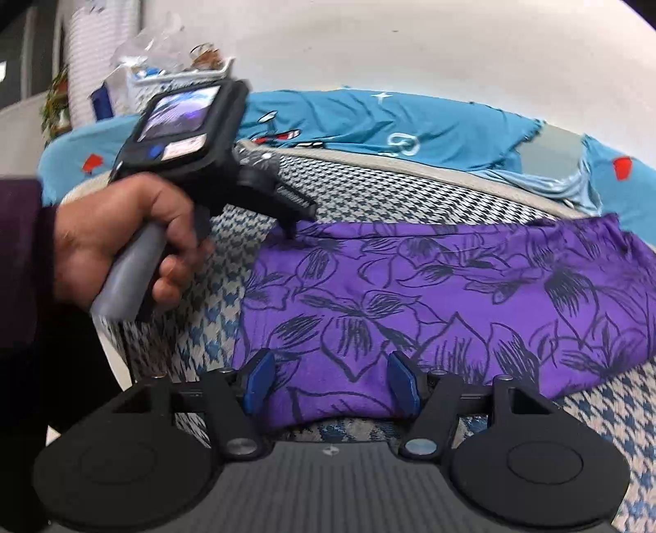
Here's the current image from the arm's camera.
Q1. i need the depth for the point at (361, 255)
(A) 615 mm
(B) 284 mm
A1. B

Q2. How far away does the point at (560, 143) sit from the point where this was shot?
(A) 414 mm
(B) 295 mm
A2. A

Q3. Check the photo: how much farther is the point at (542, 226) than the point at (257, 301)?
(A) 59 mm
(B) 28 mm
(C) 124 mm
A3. A

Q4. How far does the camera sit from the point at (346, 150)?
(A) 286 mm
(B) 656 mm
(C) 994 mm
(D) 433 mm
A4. B

